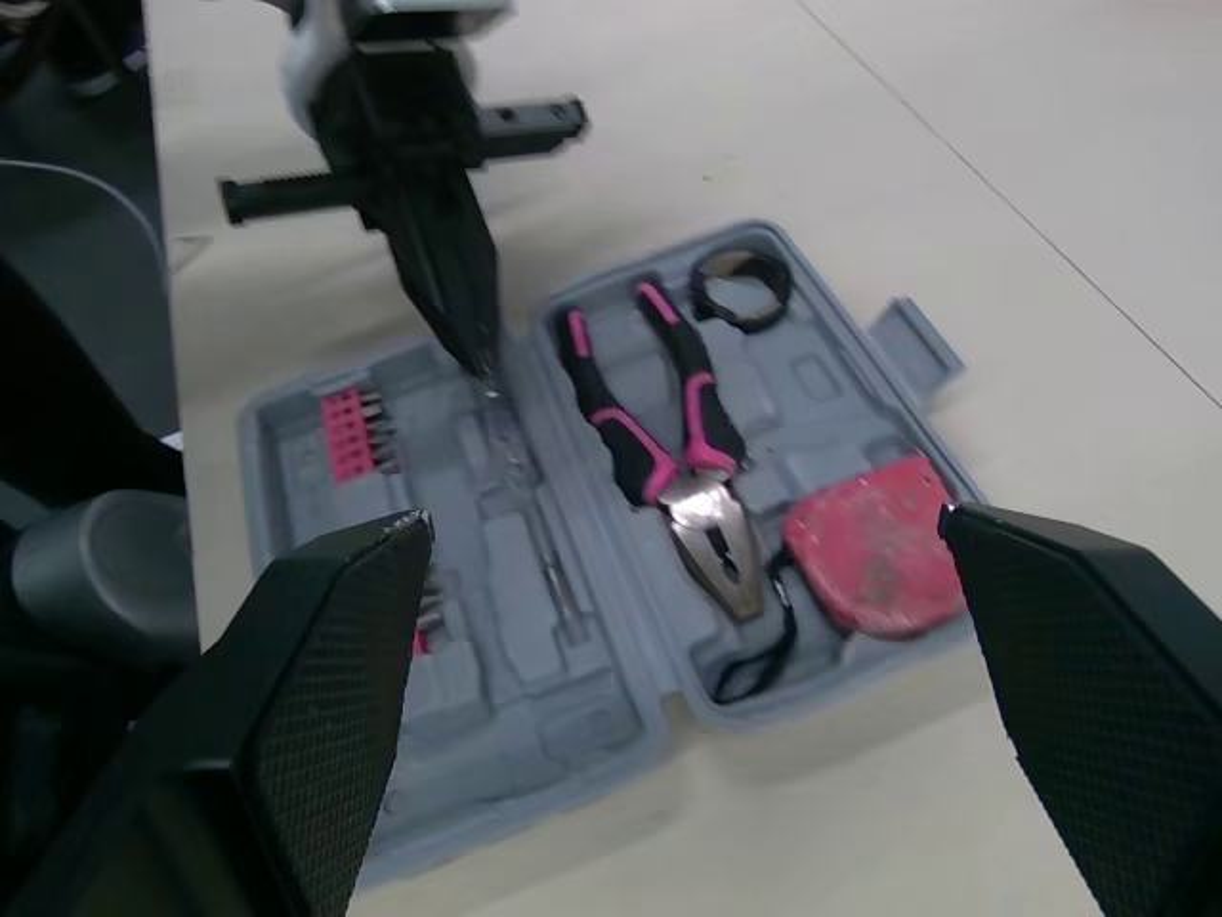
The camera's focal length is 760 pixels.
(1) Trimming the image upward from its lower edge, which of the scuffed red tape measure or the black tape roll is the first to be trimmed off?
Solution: the scuffed red tape measure
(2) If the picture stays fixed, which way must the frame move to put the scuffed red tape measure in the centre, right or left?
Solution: right
